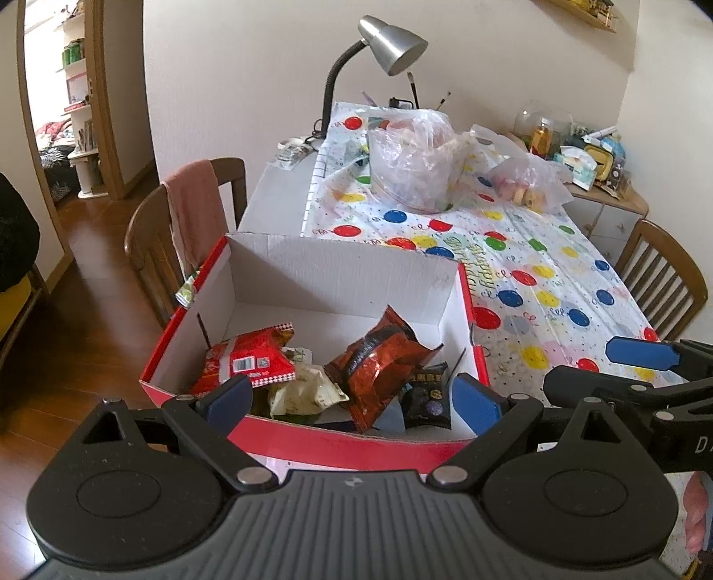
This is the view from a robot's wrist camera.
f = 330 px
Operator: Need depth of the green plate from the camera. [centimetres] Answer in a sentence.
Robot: There isn't a green plate in this view.
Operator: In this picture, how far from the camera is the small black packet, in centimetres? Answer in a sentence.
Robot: In camera coordinates, the small black packet has a depth of 33.1 cm.
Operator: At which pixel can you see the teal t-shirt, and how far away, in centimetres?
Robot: There isn't a teal t-shirt in this view.
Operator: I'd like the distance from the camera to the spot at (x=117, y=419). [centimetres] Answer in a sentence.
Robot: Relative to the camera, the spot at (x=117, y=419) sits at a depth of 7.0 cm.
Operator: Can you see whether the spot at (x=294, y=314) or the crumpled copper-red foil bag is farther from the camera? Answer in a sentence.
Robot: Between the spot at (x=294, y=314) and the crumpled copper-red foil bag, the greater distance from the camera belongs to the spot at (x=294, y=314).
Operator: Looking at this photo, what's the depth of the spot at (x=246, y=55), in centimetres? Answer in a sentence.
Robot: In this image, the depth of the spot at (x=246, y=55) is roughly 80.1 cm.
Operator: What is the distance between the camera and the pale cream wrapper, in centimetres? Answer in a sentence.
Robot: The z-distance from the camera to the pale cream wrapper is 28.4 cm.
